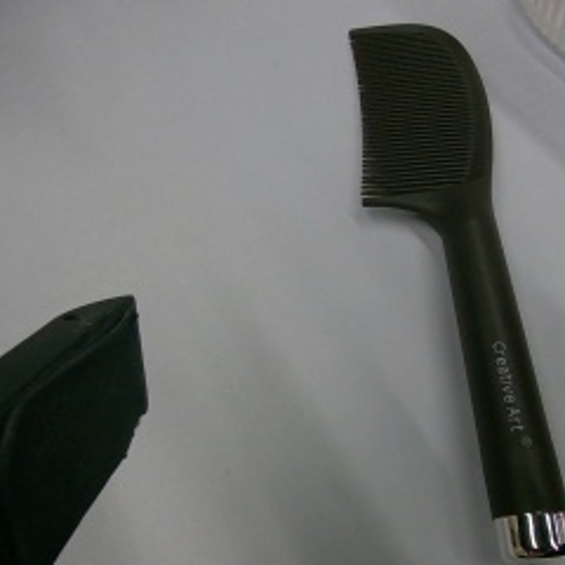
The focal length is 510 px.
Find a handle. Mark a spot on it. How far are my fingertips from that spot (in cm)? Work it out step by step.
Where the fingertips would meet: pixel (387, 311), depth: about 11.2 cm
Handle: pixel (523, 479), depth: about 12.2 cm
Forward = object depth - fingertip depth = 12.2 - 11.2 = 1.0 cm
Right of the fingertips: about 3.3 cm
Down from the fingertips: about 4.1 cm
Distance = sqrt(forward^2 + right^2 + down^2) = sqrt(1.0^2 + 3.3^2 + 4.1^2) = 5.4 cm
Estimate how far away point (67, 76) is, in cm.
22.3
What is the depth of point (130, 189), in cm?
19.2
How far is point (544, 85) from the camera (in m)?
0.219
